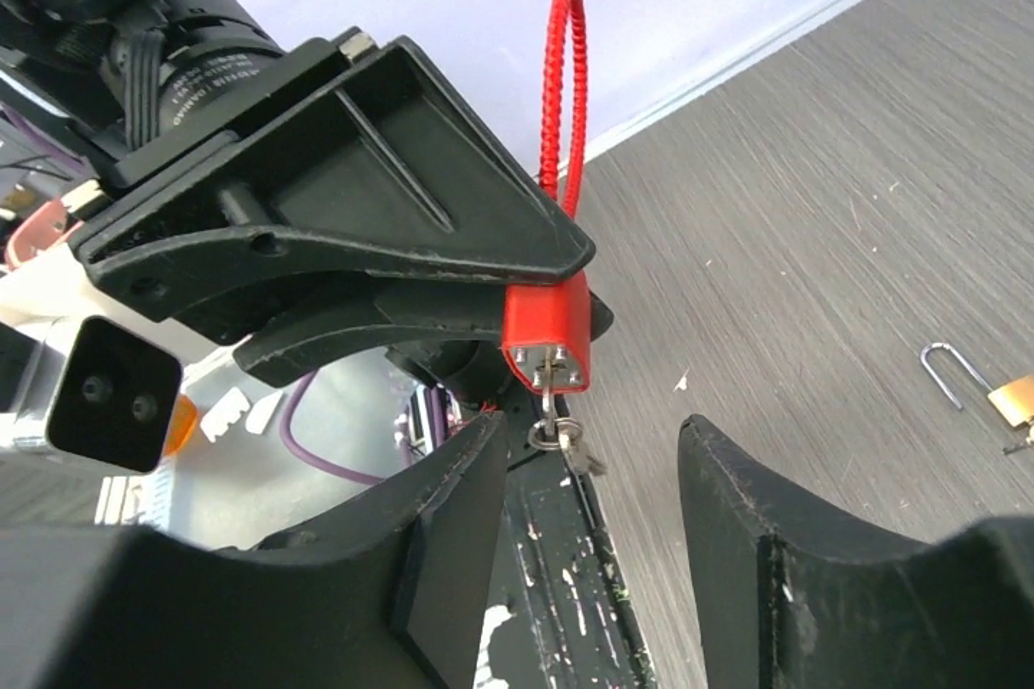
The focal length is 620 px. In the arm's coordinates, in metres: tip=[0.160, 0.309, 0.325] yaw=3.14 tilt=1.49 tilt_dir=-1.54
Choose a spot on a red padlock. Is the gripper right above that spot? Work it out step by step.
Red padlock: pixel (546, 335)
Where the gripper would land: (787, 645)
Error right in the image ≈ -0.005 m
Error up in the image ≈ 0.018 m
Image right, in the arm's axes = (cos(yaw), sin(yaw)) = (cos(3.14), sin(3.14)) = (-1.000, 0.002)
Image up, in the arm's axes = (-sin(yaw), cos(yaw)) = (-0.002, -1.000)
Move = error right · image right + error up · image up = -0.005 · (-1.000, 0.002) + 0.018 · (-0.002, -1.000) = (0.005, -0.018) m
Goal = tip + move = (0.160, 0.309) + (0.005, -0.018) = (0.165, 0.291) m
Length of the move = √(0.005² + (-0.018)²) = 0.019 m
Lined up (within 0.02 m)? 0.019 < 0.02, so yes
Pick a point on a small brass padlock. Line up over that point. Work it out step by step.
Small brass padlock: pixel (1024, 401)
Where the gripper would land: (787, 645)
Error right in the image ≈ 0.172 m
Error up in the image ≈ 0.124 m
Image right, in the arm's axes = (cos(yaw), sin(yaw)) = (cos(3.14), sin(3.14)) = (-1.000, 0.002)
Image up, in the arm's axes = (-sin(yaw), cos(yaw)) = (-0.002, -1.000)
Move = error right · image right + error up · image up = 0.172 · (-1.000, 0.002) + 0.124 · (-0.002, -1.000) = (-0.172, -0.124) m
Goal = tip + move = (0.160, 0.309) + (-0.172, -0.124) = (-0.012, 0.185) m
Length of the move = √((-0.172)² + (-0.124)²) = 0.212 m
Lined up already (within 0.02 m)? 0.212 ≥ 0.02, so no
